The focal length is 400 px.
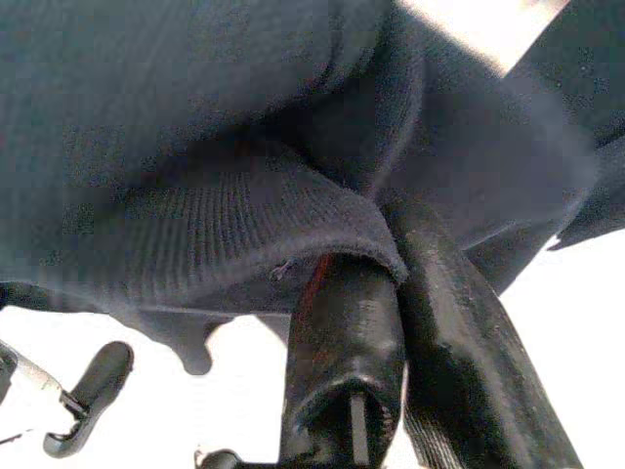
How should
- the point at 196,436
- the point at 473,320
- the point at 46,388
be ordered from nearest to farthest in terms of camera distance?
the point at 473,320, the point at 46,388, the point at 196,436

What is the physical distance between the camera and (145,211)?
0.215 ft

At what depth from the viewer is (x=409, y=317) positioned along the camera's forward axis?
0.199 feet

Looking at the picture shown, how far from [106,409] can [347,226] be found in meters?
0.710

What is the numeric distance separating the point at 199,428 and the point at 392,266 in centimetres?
72.1

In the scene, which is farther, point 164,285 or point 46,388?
point 46,388

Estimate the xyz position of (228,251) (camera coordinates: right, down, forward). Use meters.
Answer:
(-0.013, 0.003, 0.062)

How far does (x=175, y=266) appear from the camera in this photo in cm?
6.1

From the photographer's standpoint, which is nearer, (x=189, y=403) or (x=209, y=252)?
(x=209, y=252)

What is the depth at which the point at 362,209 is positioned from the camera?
0.068m

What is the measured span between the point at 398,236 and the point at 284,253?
0.069 feet

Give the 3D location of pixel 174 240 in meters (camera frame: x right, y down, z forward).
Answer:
(-0.022, 0.002, 0.063)

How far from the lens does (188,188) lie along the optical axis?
69 millimetres

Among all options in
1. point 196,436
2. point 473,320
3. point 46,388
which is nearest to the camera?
point 473,320

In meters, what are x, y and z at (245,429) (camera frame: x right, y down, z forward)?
(-0.117, 0.342, 0.676)

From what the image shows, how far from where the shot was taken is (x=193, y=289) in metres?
0.060

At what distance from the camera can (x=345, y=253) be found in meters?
0.062

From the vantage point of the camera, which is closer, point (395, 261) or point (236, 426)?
point (395, 261)

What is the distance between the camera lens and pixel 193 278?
6.1 cm

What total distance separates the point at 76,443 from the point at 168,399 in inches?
5.54

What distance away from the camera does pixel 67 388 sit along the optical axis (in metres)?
0.640

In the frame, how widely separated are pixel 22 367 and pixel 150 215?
566 mm
